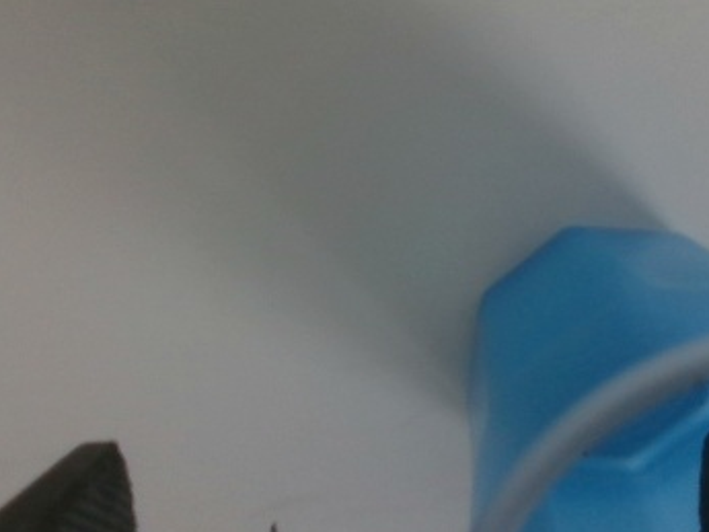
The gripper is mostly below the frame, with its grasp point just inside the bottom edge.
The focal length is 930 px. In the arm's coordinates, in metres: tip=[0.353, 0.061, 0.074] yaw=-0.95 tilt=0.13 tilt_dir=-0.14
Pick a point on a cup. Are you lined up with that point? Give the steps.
Cup: at (619, 331)
Spot straight below the gripper: (387, 358)
Error right in the picture ≈ 0.042 m
Error up in the picture ≈ 0.005 m
Picture right, in the arm's axes = (cos(yaw), sin(yaw)) = (cos(-0.95), sin(-0.95)) = (0.582, -0.813)
Picture up, in the arm's axes = (-sin(yaw), cos(yaw)) = (0.813, 0.582)
Move = error right * picture right + error up * picture up = 0.042 * (0.582, -0.813) + 0.005 * (0.813, 0.582) = (0.029, -0.031) m
Target = tip + move = (0.353, 0.061) + (0.029, -0.031) = (0.382, 0.030) m
Length of the move = sqrt(0.029^2 + (-0.031)^2) = 0.042 m
Lined up (within 0.02 m)? 0.042 >= 0.02, so no
